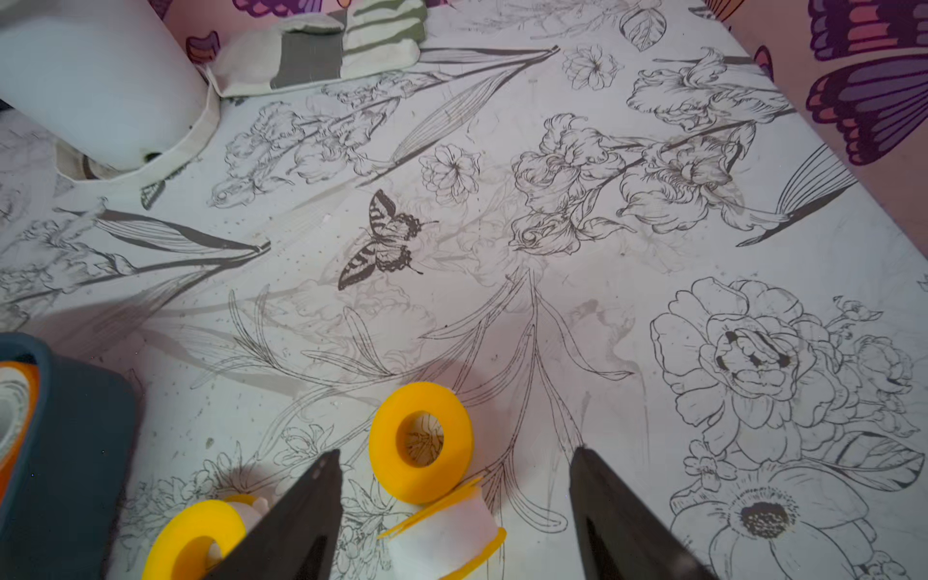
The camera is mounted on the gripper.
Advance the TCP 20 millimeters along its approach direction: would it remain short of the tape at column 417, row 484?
yes
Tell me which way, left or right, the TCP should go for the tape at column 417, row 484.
left
